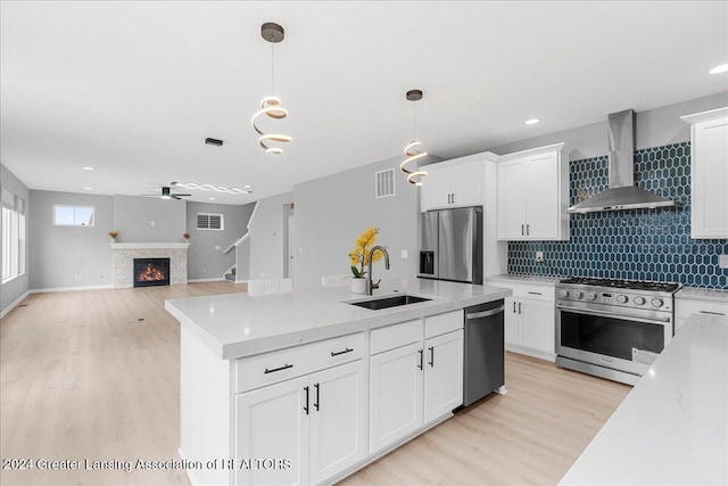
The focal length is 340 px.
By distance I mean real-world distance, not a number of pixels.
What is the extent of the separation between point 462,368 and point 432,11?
2.45 m

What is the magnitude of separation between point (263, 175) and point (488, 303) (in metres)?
5.49

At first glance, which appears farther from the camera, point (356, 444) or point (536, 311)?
point (536, 311)

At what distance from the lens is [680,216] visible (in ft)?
11.1

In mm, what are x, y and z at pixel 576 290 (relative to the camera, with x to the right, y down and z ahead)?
(2207, 497, 3529)

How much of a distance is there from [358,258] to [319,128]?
82.7 inches

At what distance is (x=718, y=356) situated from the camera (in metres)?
1.14

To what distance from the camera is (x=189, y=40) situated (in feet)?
7.66

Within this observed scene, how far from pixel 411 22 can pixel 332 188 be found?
4629 millimetres

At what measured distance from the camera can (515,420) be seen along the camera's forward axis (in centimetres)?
259

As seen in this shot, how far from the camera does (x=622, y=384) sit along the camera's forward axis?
10.7ft

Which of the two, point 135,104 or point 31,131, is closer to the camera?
point 135,104

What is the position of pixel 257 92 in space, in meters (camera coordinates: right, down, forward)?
(-0.99, -1.40, 3.16)

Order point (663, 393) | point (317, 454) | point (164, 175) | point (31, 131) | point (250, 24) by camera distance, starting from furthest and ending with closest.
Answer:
point (164, 175) > point (31, 131) > point (250, 24) > point (317, 454) > point (663, 393)

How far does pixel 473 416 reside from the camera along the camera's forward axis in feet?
8.71

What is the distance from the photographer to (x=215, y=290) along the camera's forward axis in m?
9.34

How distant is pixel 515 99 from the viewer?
3.30 m

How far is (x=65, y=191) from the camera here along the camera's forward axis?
925cm

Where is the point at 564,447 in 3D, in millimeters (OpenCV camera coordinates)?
(1334, 1360, 2254)

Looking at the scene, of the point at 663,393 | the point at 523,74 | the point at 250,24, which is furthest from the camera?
the point at 523,74

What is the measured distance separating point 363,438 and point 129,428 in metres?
1.83

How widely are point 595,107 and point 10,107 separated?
19.7 feet
